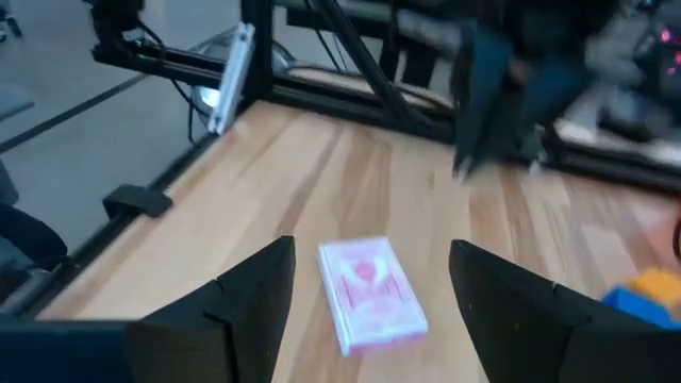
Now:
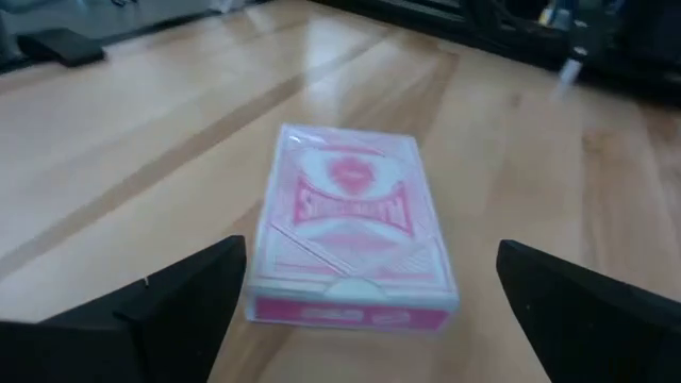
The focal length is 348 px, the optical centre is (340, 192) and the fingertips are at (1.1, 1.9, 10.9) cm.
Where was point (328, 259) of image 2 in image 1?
[372, 322]
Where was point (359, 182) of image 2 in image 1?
[370, 274]
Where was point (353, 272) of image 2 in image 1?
[384, 325]
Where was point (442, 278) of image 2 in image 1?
[419, 317]
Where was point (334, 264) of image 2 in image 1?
[375, 323]
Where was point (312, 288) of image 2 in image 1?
[371, 337]
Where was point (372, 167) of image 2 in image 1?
[373, 263]
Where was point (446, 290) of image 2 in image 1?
[422, 322]
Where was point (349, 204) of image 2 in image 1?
[370, 289]
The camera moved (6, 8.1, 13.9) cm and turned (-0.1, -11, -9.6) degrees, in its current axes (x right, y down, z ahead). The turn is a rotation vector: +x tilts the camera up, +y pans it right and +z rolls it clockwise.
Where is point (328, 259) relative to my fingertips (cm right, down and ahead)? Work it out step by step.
Same point in image 1: (372, 322)
Lens distortion: small
Corrected for the turn = (372, 322) rotated by (0.1, 11, 9.6) degrees = (418, 335)
Shift in x = 418 - 328 = 90 px
Pixels from centre = 418 - 340 = 78 px
Depth = (focal length * move right - pixels from centre * move ahead) / shift = (348 * 6 - 78 * 13.9) / 90 = (2088 - 1084.2) / 90 = 1003.8 / 90 = 11.2 cm
Right of the camera = (x - centre x) * depth / focal length = (328 - 340) * 11.2 / 348 = -0.4 cm
Down from the camera = (y - centre y) * depth / focal length = (259 - 192) * 11.2 / 348 = 2.2 cm
Offset = (right, down, depth) - fingertips = (-0.4, 2.2, 11.2) - (1.1, 1.9, 10.9) = (-1.5, 0.3, 0.3) cm
Is that point where the fingertips would close? yes
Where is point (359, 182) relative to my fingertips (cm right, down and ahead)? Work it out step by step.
Same point in image 1: (370, 274)
Lens distortion: small
Corrected for the turn = (370, 274) rotated by (0.1, 11, 9.6) degrees = (424, 286)
Shift in y = 286 - 182 = 104 px
Pixels from centre = 286 - 192 = 94 px
Depth = (focal length * move down - pixels from centre * move ahead) / shift = (348 * 8.1 - 94 * 13.9) / 104 = (2818.8 - 1306.6) / 104 = 1512.2 / 104 = 14.5 cm
Right of the camera = (x - centre x) * depth / focal length = (359 - 340) * 14.5 / 348 = 0.8 cm
Down from the camera = (y - centre y) * depth / focal length = (182 - 192) * 14.5 / 348 = -0.4 cm
Offset = (right, down, depth) - fingertips = (0.8, -0.4, 14.5) - (1.1, 1.9, 10.9) = (-0.3, -2.3, 3.6) cm
Is that point where the fingertips would close? no
